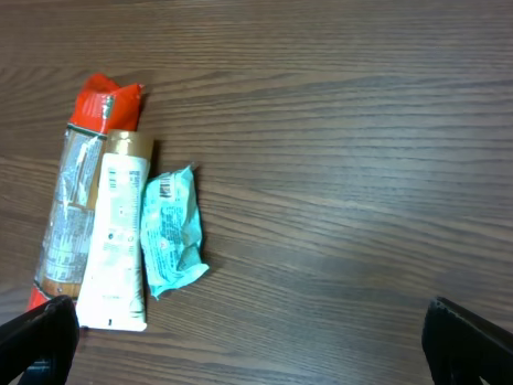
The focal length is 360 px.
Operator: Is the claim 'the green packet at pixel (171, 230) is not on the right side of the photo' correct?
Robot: yes
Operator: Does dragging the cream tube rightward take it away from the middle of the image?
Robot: no
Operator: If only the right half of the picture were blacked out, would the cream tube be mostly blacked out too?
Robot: no
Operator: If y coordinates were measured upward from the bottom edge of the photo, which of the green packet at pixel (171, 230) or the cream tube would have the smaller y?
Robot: the cream tube
